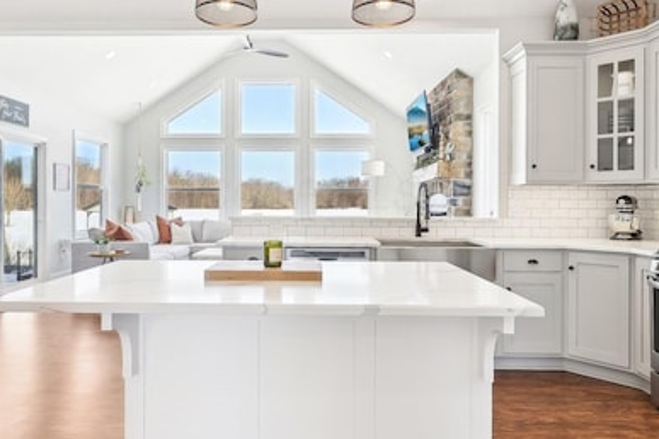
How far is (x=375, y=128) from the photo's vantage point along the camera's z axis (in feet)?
32.5

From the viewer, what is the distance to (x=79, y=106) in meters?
8.42

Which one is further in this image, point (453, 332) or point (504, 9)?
point (504, 9)

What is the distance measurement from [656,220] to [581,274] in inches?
35.0

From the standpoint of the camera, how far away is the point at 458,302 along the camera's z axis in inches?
69.1

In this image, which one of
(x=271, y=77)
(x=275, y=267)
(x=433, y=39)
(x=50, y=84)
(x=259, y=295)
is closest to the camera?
(x=259, y=295)

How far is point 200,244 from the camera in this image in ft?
28.6

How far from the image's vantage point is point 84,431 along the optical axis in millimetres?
2974

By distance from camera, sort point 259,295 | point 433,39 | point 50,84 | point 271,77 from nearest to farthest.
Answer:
1. point 259,295
2. point 433,39
3. point 50,84
4. point 271,77

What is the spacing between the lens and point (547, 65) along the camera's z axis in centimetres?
421

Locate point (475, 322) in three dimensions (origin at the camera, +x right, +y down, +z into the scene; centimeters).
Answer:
(49, 34, 203)

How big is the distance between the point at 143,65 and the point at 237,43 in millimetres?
1854

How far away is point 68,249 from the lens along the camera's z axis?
7730 millimetres

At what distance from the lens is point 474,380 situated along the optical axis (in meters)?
2.05

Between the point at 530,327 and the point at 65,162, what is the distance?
653 cm

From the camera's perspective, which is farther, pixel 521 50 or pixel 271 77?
pixel 271 77

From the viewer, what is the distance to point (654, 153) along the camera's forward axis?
12.6 feet

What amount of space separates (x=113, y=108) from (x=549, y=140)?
281 inches

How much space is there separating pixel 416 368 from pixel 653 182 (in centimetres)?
271

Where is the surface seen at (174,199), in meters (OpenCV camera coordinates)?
(-2.68, -0.34, 10.14)

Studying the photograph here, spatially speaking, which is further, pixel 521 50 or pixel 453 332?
pixel 521 50

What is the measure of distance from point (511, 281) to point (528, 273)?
12cm

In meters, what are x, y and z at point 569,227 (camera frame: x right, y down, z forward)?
(1.82, 0.05, 4.57)
